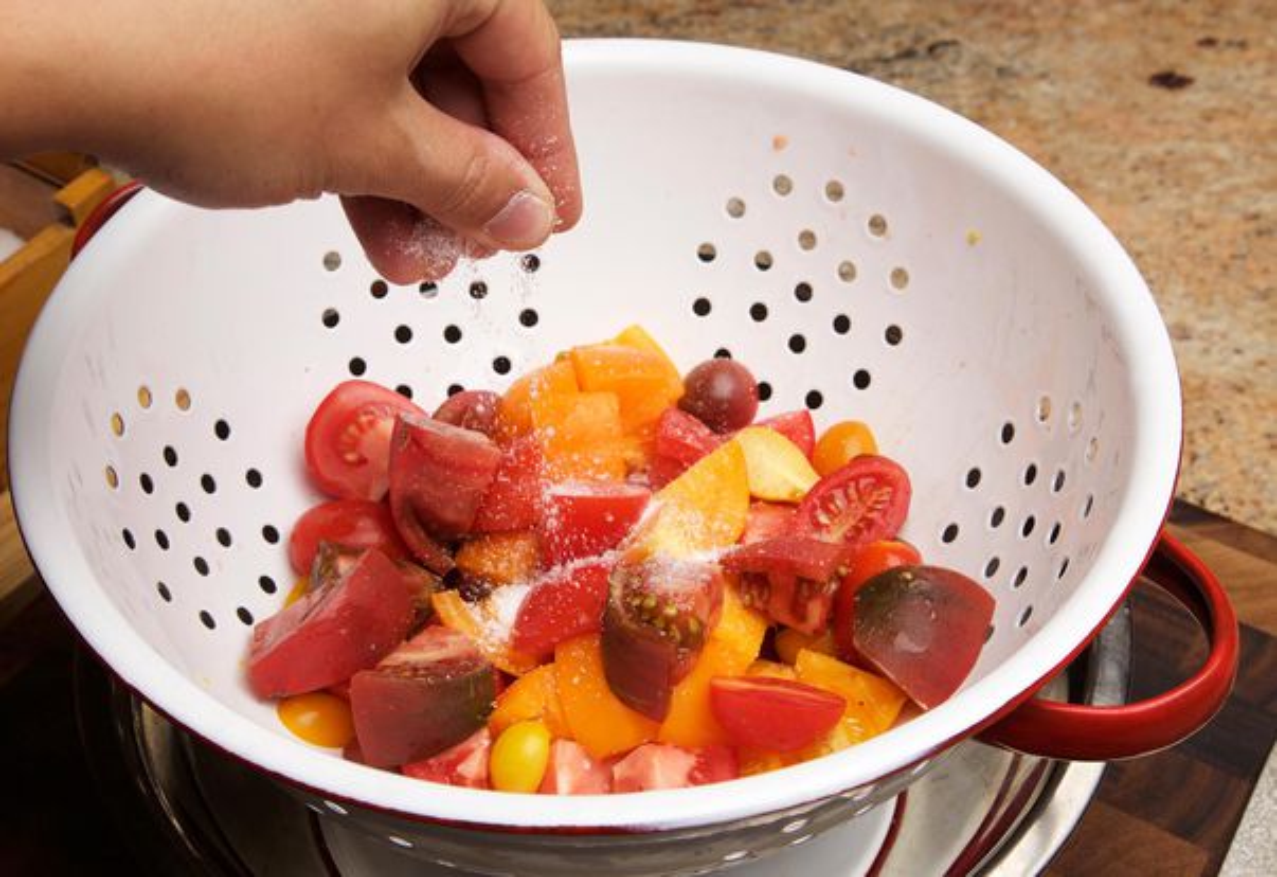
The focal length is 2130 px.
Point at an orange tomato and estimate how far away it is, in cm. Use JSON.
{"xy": [596, 702], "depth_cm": 50.5}
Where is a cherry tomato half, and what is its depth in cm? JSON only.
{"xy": [354, 439], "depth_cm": 56.5}
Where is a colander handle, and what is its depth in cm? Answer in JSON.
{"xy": [1155, 710], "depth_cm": 42.6}
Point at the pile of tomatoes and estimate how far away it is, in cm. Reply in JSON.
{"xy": [604, 581], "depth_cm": 52.4}
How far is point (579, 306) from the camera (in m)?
0.60
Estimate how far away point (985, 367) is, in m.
0.56
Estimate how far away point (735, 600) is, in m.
0.53
